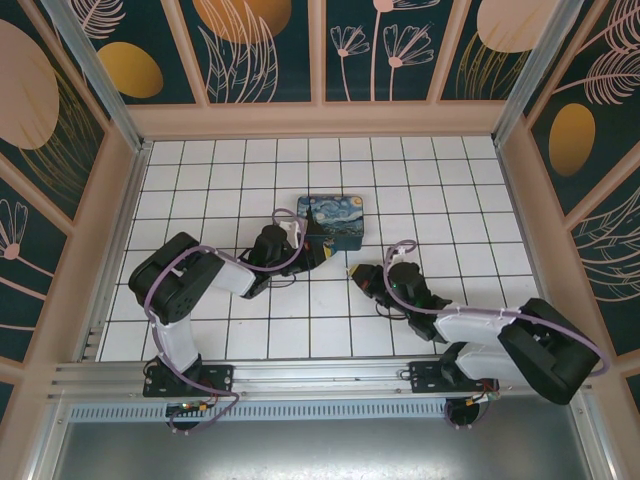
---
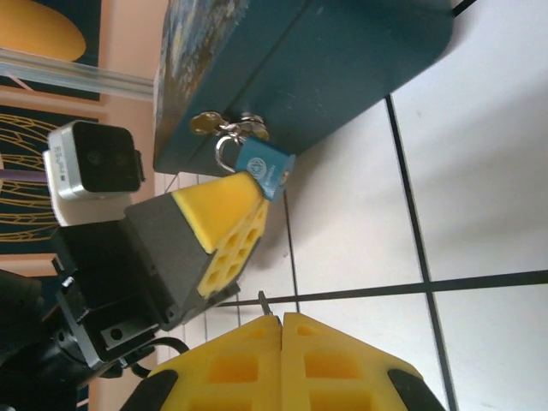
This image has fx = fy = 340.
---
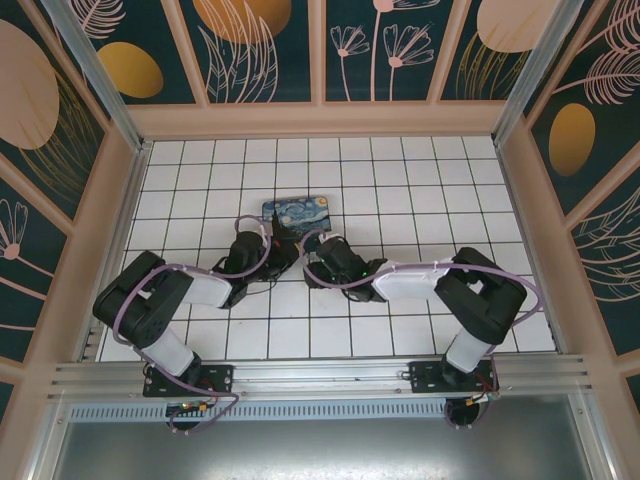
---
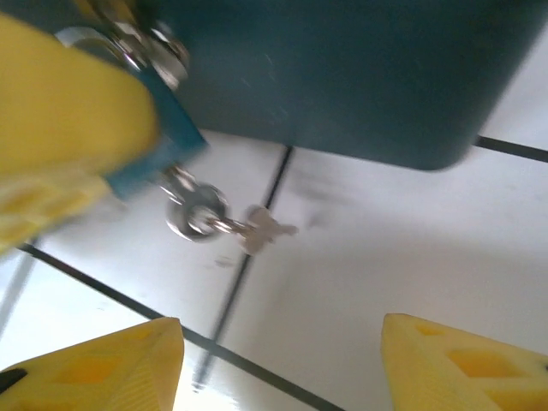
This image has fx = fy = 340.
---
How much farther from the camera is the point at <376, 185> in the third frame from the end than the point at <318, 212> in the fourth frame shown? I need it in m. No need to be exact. 0.04
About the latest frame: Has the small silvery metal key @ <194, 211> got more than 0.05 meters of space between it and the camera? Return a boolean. true
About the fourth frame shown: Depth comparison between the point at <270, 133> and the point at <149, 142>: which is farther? point at <270, 133>
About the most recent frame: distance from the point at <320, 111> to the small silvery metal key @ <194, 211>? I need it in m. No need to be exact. 0.04
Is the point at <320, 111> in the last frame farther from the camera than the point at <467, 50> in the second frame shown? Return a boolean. false
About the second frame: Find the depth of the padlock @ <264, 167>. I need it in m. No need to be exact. 0.16
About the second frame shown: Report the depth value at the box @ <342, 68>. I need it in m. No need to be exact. 0.13
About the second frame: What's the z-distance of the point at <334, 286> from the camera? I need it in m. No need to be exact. 0.19
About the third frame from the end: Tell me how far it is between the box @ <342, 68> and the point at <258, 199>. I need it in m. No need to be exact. 0.07
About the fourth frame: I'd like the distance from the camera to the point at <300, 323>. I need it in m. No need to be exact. 0.12
